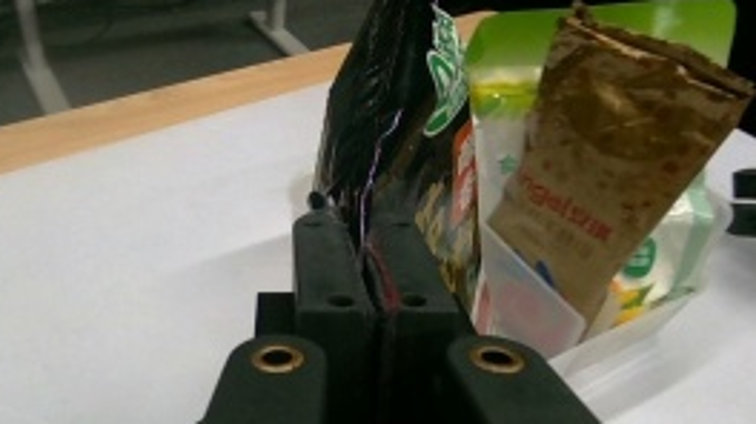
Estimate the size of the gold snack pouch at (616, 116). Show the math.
Actual size ≈ 12.7 cm
Opposite edges: (518, 250), (669, 45)
Apparent size = √((669 − 518)² + (250 − 45)²) = 255 px
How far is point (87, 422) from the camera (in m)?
0.324
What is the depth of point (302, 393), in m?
0.065
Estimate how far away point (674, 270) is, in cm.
36.2
